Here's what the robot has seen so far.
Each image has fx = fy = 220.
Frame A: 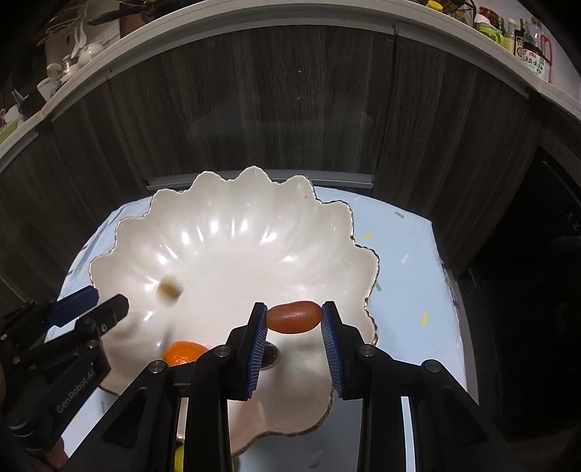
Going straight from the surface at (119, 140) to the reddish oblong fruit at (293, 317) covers 611mm.
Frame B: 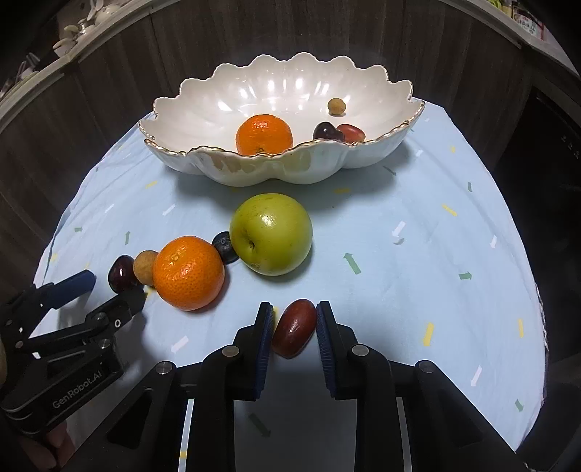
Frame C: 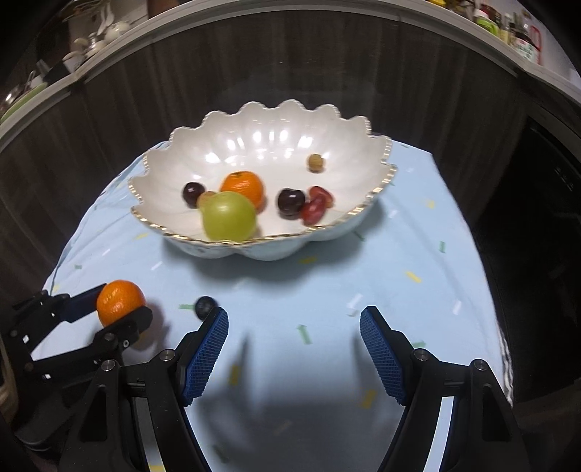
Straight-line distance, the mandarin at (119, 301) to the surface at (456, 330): 263mm.
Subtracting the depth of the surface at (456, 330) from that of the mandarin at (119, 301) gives -23mm.
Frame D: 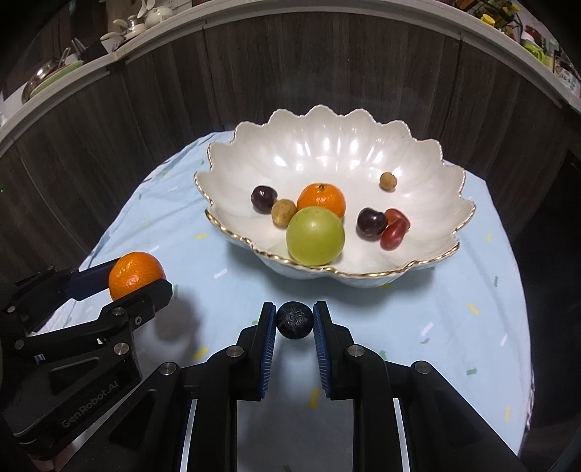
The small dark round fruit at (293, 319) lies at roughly 113mm from the camera.
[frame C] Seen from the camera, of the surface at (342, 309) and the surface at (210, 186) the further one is the surface at (210, 186).
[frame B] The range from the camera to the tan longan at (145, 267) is 125mm.
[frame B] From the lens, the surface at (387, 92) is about 192mm away.
